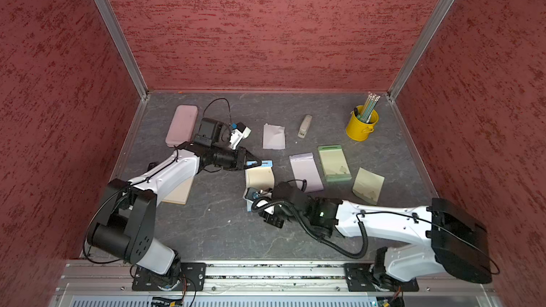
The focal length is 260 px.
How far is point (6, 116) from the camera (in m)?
0.584
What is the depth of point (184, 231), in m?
0.839
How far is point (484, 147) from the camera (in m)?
0.774
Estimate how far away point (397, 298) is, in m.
0.727
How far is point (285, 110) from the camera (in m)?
1.165
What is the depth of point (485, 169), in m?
0.773
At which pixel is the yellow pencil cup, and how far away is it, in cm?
(357, 130), 101.8 cm
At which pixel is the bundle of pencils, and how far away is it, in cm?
(371, 99), 97.9 cm
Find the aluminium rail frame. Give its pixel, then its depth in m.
(233, 298), 0.731 m
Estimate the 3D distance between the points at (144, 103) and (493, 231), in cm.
136.4
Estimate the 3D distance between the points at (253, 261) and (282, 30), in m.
0.811
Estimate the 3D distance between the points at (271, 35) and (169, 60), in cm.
45.6
